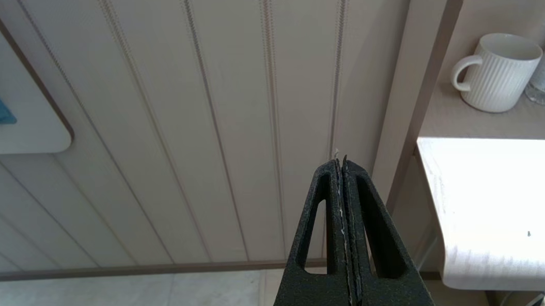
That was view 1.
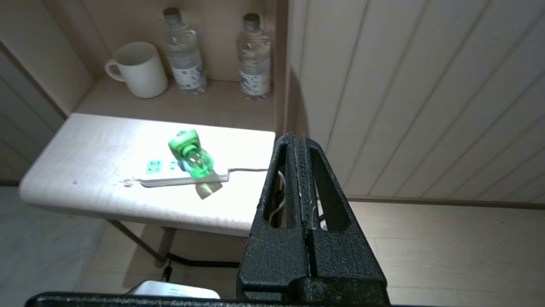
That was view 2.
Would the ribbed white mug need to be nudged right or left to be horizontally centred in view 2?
right
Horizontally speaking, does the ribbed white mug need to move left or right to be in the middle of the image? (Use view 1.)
left
